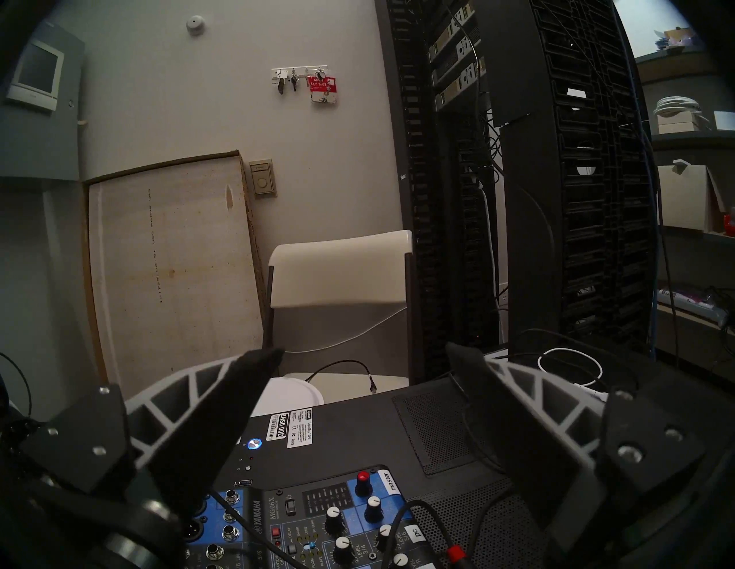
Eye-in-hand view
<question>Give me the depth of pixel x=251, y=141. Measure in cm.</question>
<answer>100.8</answer>
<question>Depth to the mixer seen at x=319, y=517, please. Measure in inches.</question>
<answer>7.6</answer>
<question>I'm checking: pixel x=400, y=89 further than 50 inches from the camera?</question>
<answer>no</answer>
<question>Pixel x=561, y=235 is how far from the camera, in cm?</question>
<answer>41.8</answer>
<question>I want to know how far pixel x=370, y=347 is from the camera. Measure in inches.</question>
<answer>48.2</answer>
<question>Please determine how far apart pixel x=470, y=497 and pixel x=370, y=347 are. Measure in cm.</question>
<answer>100.6</answer>
